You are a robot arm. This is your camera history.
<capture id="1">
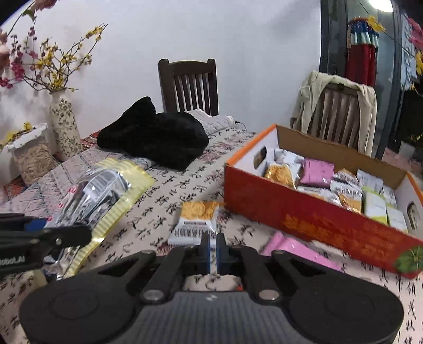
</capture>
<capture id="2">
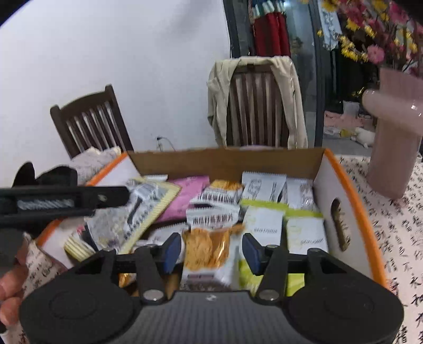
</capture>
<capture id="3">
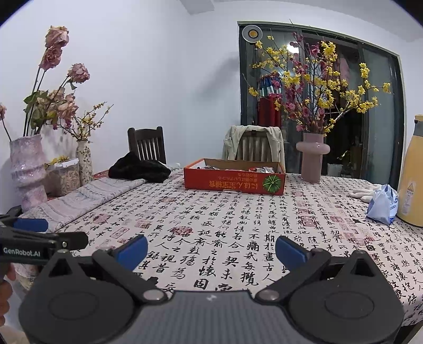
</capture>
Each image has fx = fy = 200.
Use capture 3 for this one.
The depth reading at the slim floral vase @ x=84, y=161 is 0.657 meters.
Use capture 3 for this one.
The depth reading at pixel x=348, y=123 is 3.133 meters.
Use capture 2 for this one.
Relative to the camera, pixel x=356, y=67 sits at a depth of 2.117 meters.
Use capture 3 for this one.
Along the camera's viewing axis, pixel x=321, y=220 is 0.408 meters out.
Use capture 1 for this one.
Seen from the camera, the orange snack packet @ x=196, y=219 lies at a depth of 0.237 meters.
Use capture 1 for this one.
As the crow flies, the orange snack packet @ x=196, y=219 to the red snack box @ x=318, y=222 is 0.142 meters.
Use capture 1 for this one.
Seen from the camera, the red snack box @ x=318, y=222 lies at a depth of 0.196 meters.
